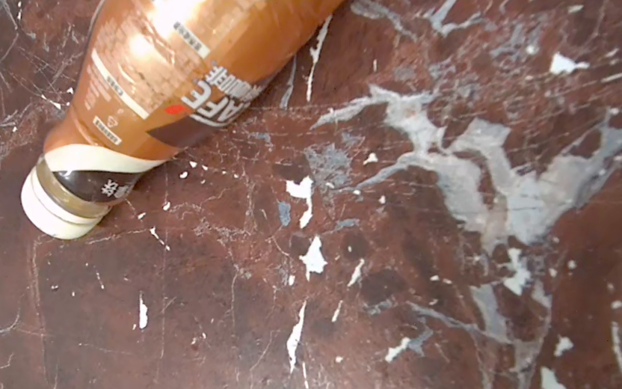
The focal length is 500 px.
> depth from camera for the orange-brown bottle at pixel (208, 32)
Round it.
Approximately 6 inches.
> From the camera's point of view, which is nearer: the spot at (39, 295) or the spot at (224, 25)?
It looks like the spot at (224, 25) is nearer.
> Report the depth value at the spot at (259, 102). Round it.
8 inches or so.
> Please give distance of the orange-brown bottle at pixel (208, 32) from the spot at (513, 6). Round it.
4 inches or so.
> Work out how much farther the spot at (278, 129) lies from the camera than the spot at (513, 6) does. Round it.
The spot at (278, 129) sits 1 inch further back.
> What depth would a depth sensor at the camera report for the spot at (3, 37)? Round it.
Its depth is about 11 inches.
